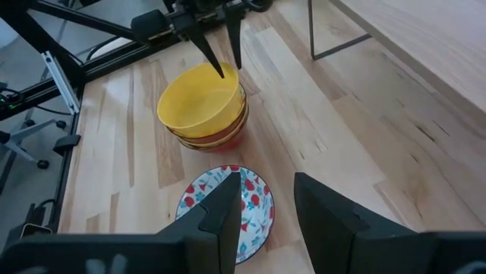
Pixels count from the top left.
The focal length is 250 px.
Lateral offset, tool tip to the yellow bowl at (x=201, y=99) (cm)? Left: 7.8 centimetres
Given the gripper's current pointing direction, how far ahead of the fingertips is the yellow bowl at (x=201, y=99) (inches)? 11.3 inches
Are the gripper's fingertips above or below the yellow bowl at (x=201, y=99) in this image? Below
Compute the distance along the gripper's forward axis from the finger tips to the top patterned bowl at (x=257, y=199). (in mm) 171 millimetres
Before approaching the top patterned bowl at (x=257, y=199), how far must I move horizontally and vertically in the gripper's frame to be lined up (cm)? Right: 0.4 centimetres, then down: 12.5 centimetres
